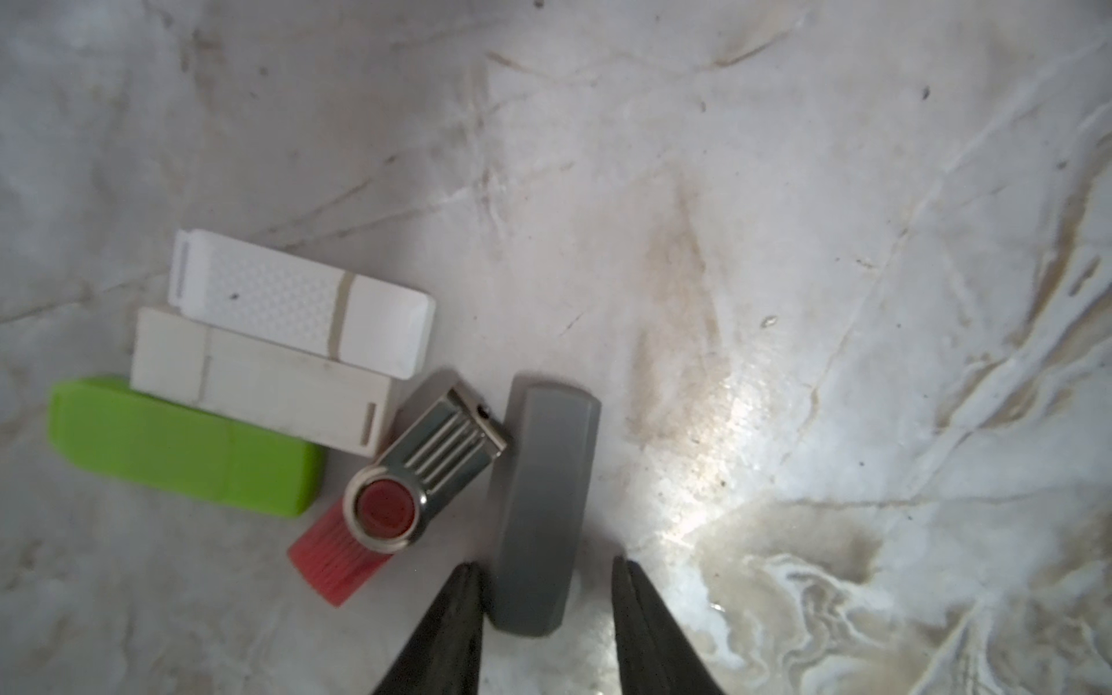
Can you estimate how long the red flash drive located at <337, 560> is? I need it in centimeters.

That's around 5 cm.

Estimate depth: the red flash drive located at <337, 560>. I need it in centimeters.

Looks like 8 cm.

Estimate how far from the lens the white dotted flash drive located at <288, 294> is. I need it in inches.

Maybe 3 in.

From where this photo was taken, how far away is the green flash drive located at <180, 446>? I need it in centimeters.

Looks like 8 cm.

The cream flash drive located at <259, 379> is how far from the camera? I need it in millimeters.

It's roughly 77 mm from the lens.

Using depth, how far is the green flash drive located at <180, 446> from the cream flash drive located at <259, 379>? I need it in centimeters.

~2 cm

